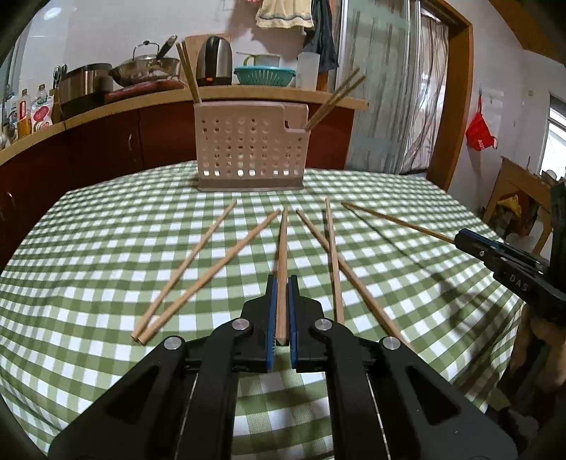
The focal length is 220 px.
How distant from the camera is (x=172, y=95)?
0.507 m

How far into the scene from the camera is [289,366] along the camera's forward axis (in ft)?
0.441

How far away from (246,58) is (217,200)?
33.77 inches

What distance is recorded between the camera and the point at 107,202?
0.299m

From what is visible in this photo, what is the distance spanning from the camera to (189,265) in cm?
20.7

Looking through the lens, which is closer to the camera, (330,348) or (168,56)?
(330,348)

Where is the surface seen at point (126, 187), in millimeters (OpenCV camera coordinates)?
(-311, -81, 349)

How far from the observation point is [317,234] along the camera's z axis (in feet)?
0.876

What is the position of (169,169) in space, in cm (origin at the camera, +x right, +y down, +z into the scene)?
(-27.5, -14.3, 46.8)

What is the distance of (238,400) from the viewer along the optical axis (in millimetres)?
108

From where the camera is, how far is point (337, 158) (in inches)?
29.91

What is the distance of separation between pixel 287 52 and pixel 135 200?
1141mm

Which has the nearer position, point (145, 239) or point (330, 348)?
point (330, 348)

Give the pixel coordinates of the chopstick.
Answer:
[282,269]

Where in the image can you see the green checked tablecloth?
(88,248)

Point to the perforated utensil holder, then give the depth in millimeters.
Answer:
[249,149], 317 millimeters

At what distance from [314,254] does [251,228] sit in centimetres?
8.5

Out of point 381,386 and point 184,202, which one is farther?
point 184,202

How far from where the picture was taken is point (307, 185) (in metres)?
0.402

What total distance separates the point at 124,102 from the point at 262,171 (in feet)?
1.894
